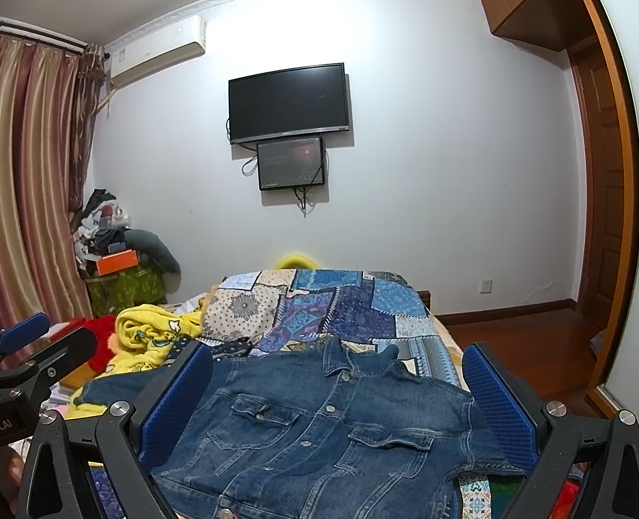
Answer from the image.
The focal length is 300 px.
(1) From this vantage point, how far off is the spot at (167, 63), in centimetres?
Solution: 157.5 centimetres
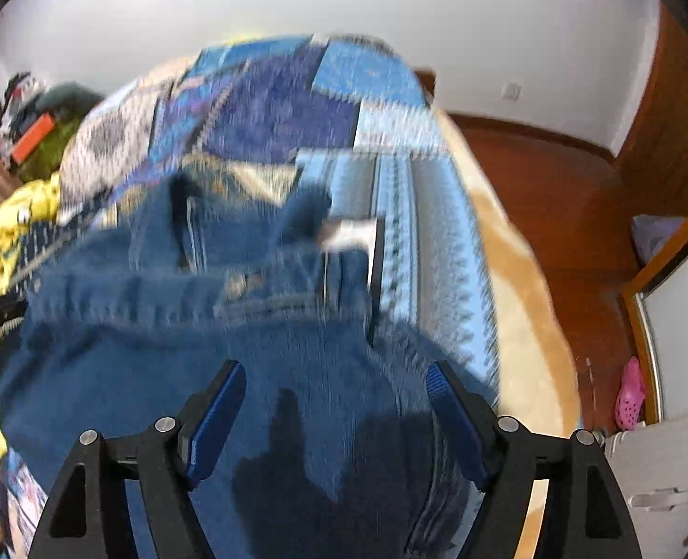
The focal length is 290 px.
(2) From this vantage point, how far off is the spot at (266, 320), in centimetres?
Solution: 17.2 centimetres
